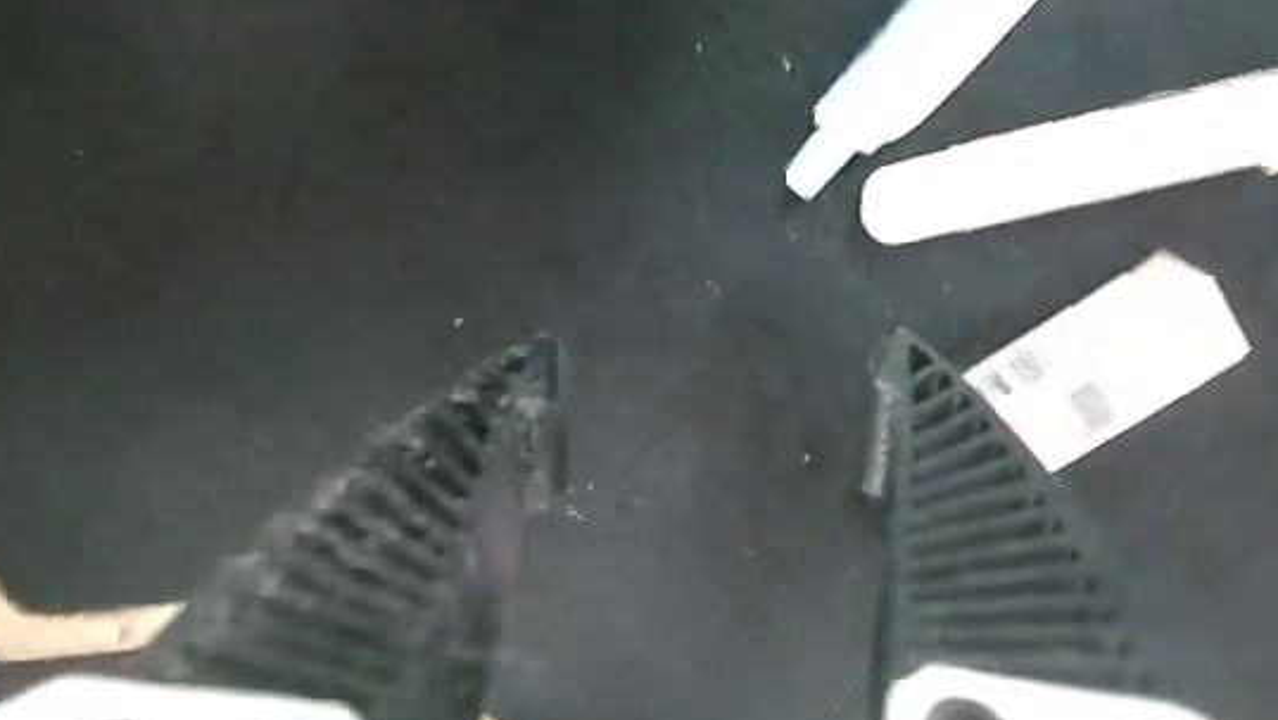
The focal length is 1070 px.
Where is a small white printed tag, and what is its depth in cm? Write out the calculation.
Position in the image: (1105, 362)
Endpoints: (1075, 305), (1146, 420)
Span in pixels = sqrt((1146 - 1075)**2 + (420 - 305)**2) = 135 px
True span ~ 2.2 cm
Depth = focal length * true span / span in pixels = 1070 * 2.2 / 135 = 17.4 cm
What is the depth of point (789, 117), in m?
0.18
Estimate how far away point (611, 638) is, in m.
0.20
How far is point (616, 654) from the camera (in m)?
0.20
